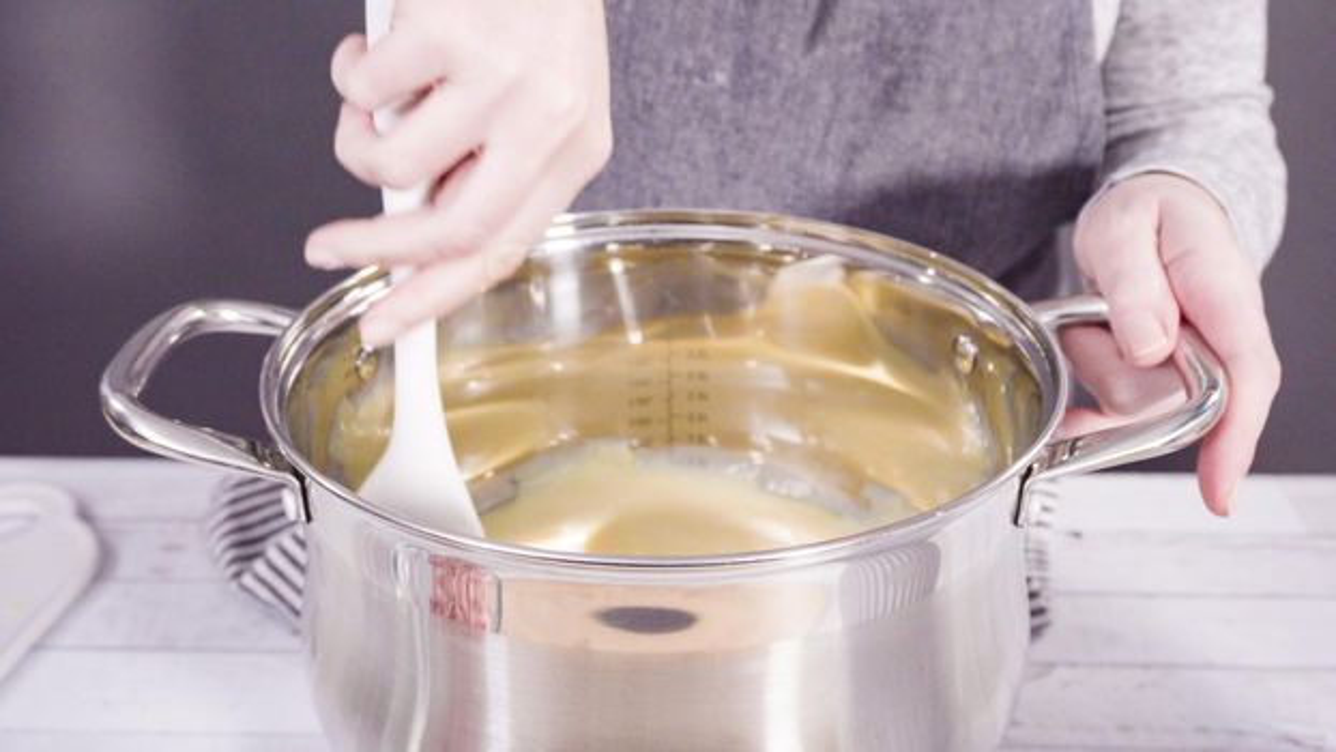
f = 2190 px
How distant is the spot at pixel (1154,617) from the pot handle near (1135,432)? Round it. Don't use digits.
nineteen centimetres

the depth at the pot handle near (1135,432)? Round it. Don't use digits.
sixty-two centimetres

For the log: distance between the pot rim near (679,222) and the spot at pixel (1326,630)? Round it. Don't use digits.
twenty-seven centimetres

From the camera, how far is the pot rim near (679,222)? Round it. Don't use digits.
seventy-five centimetres

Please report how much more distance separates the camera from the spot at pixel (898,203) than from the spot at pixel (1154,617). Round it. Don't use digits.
fifteen centimetres

